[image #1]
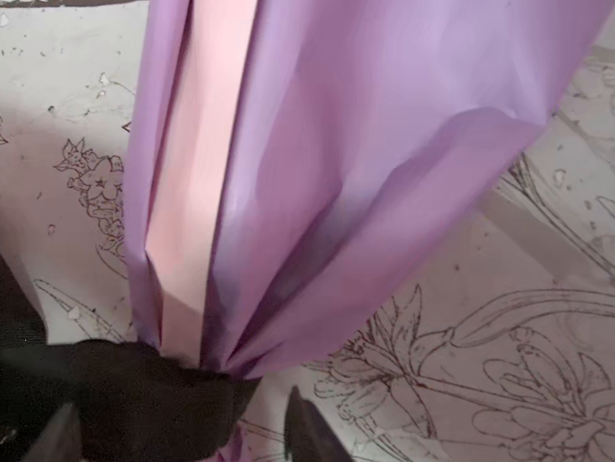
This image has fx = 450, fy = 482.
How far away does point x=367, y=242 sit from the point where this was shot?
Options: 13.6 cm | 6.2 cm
13.6 cm
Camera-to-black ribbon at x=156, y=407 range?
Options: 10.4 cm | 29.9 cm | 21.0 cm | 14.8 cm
10.4 cm
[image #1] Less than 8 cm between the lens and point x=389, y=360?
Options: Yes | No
No
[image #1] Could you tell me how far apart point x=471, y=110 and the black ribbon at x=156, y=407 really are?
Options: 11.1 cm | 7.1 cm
11.1 cm
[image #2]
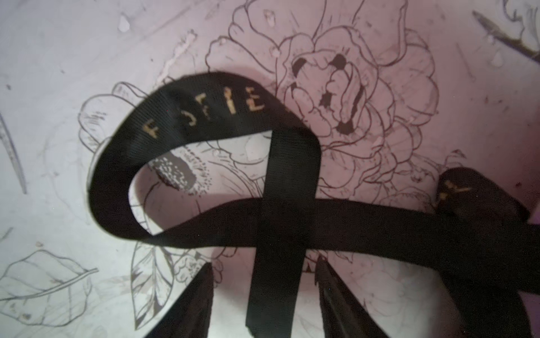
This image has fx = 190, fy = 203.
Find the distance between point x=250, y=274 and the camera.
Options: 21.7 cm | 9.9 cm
9.9 cm
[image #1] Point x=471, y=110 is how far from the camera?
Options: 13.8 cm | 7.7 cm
13.8 cm
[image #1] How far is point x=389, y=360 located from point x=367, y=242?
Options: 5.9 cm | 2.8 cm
5.9 cm
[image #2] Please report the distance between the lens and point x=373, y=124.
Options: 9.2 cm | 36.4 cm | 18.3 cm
9.2 cm
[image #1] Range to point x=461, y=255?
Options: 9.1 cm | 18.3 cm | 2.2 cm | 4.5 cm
18.3 cm
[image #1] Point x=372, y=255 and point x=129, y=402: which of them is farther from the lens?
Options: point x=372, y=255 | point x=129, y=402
point x=372, y=255
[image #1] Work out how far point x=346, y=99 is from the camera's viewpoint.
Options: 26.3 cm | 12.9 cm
12.9 cm
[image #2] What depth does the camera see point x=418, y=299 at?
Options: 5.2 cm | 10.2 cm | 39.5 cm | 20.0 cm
10.2 cm
